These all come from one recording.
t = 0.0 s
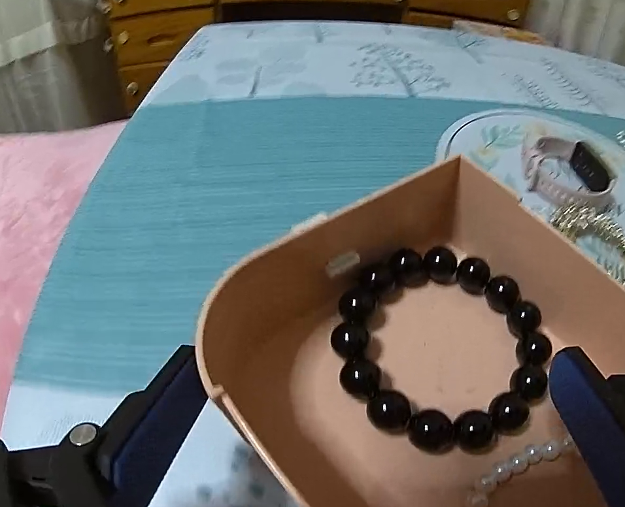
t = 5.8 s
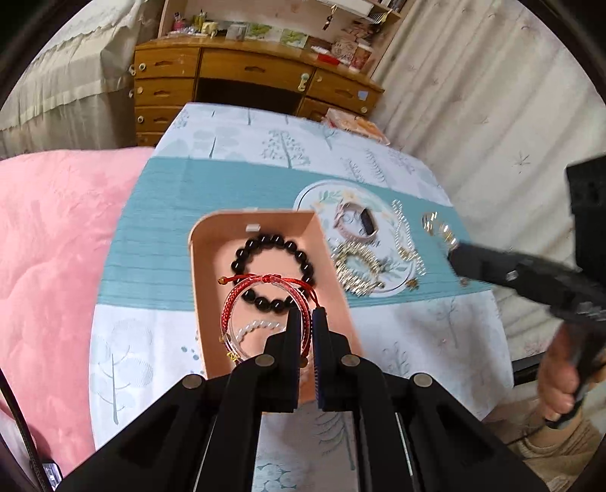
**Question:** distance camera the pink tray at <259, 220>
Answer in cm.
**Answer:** about 23.4 cm

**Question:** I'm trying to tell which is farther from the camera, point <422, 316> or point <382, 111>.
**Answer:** point <382, 111>

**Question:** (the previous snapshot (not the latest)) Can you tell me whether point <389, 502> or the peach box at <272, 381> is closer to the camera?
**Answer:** point <389, 502>

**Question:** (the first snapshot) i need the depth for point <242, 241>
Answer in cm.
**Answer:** about 19.7 cm

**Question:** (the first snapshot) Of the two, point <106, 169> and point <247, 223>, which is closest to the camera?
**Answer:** point <247, 223>

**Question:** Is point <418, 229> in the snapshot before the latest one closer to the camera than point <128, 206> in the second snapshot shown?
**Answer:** yes

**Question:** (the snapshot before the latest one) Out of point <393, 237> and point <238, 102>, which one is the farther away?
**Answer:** point <238, 102>

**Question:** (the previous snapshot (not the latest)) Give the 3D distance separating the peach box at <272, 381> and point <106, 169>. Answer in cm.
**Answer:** about 18.8 cm

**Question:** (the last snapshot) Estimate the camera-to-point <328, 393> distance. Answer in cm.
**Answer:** about 6.8 cm

